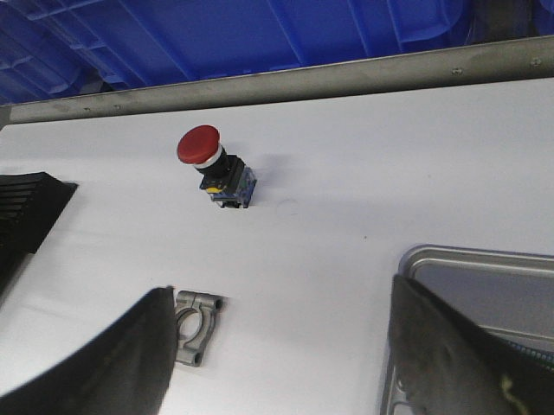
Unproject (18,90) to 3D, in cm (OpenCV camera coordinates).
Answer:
(-35.8, -15.0, 60.1)

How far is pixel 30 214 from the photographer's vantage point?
18.51 inches

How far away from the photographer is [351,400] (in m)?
0.262

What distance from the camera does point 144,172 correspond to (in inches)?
18.77

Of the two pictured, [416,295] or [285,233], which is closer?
[416,295]

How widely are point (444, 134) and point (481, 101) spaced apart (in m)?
0.042

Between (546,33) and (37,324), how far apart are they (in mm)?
500

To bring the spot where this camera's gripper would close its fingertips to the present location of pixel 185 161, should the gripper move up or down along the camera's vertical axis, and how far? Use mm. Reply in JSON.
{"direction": "up", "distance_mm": 61}

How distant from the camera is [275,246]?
34.9cm

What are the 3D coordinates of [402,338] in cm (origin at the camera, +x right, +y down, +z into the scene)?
(3.1, 3.5, 10.6)

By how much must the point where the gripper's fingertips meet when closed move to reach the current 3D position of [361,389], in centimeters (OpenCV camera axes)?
(5.0, 8.6, 14.7)

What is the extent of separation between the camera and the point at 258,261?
1.140 ft

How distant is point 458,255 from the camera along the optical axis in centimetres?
28.0

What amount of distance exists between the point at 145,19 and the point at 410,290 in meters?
0.393

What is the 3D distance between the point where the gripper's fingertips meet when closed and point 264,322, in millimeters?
207

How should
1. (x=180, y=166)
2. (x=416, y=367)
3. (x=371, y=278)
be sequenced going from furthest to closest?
(x=180, y=166) > (x=371, y=278) > (x=416, y=367)

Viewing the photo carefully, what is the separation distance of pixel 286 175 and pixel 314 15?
0.138 meters

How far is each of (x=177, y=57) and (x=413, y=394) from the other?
0.425 metres

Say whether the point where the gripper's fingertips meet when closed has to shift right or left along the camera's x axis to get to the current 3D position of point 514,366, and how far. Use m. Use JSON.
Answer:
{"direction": "right", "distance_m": 0.037}

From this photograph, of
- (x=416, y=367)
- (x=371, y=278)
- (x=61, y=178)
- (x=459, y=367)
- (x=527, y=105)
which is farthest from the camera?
(x=61, y=178)

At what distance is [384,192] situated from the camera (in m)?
0.338

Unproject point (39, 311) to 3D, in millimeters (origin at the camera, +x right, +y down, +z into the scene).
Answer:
(-227, 110, 416)

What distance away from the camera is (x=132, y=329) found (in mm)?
89

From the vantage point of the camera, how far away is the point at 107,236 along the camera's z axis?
440 millimetres

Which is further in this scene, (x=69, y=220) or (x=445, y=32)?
(x=69, y=220)

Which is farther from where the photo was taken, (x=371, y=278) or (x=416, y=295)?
(x=371, y=278)

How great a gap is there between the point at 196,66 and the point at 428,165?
27.0cm
